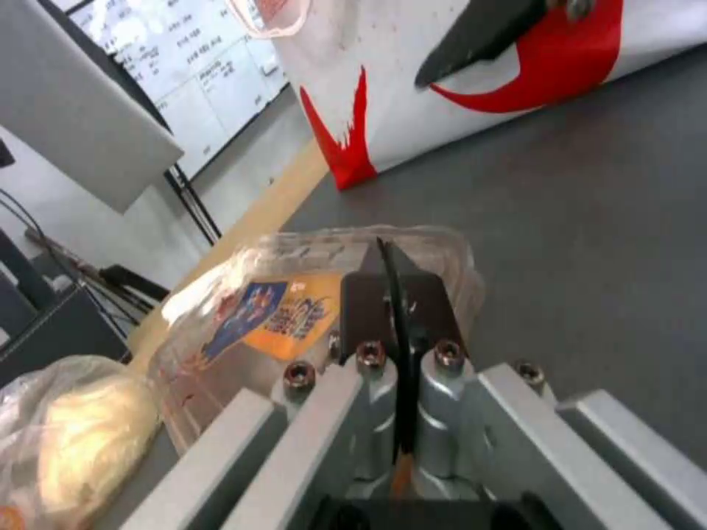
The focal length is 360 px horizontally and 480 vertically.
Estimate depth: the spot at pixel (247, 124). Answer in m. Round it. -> Approx. 2.8 m
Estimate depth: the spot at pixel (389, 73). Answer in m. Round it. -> Approx. 0.2 m
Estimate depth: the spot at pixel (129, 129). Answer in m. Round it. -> Approx. 1.3 m
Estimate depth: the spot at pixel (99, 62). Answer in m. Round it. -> Approx. 1.4 m
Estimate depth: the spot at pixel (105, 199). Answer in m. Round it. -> Approx. 1.5 m
